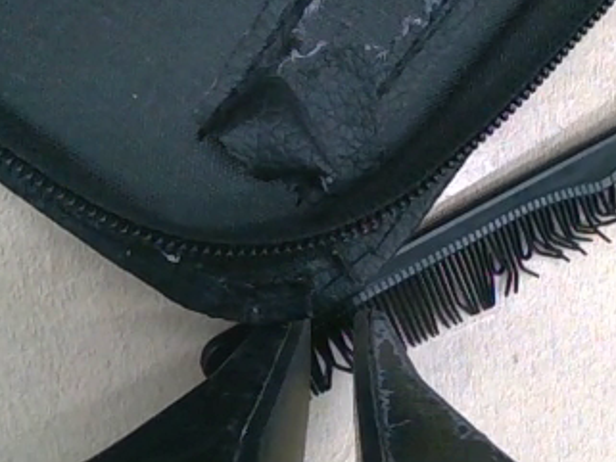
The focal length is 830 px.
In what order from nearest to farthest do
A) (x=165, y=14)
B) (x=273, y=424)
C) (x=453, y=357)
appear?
1. (x=273, y=424)
2. (x=165, y=14)
3. (x=453, y=357)

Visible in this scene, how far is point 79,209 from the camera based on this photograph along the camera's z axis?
0.125m

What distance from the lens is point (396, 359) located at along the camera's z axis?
11.4 centimetres

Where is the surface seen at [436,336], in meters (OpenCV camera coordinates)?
(0.026, 0.021, 0.167)

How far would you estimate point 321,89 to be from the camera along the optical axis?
0.132 metres

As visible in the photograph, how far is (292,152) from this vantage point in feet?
0.434

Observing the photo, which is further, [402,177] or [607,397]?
[607,397]

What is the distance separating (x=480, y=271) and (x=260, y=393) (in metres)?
0.077

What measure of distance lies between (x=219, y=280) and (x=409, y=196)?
34 millimetres

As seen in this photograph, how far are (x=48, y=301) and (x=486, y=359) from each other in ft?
0.287

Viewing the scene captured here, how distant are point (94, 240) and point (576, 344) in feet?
0.352

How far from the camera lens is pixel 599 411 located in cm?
18.6

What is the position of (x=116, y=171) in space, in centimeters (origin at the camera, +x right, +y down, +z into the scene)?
(-2.9, -0.9, 12.7)

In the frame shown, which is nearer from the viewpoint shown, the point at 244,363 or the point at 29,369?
the point at 244,363

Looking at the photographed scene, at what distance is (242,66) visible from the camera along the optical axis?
0.129 meters

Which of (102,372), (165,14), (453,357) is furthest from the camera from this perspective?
(453,357)

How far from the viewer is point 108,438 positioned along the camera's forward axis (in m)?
0.151

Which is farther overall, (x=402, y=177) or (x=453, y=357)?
(x=453, y=357)

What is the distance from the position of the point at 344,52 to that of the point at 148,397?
0.070 meters

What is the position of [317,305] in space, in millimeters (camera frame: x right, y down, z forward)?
(2, 13, 146)

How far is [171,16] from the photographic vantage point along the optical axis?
125 millimetres

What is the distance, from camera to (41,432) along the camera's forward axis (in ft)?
0.482
